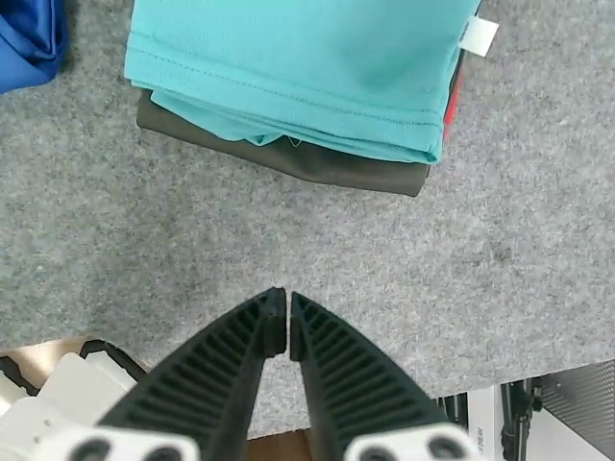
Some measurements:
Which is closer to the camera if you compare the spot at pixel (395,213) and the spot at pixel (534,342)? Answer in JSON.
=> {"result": "spot at pixel (395,213)"}
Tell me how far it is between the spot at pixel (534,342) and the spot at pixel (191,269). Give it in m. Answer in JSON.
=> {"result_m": 0.248}
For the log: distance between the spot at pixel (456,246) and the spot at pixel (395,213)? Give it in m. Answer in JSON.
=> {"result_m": 0.051}
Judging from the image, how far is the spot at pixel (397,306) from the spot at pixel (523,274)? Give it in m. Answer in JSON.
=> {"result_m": 0.093}
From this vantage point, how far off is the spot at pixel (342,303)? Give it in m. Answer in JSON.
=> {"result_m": 0.282}
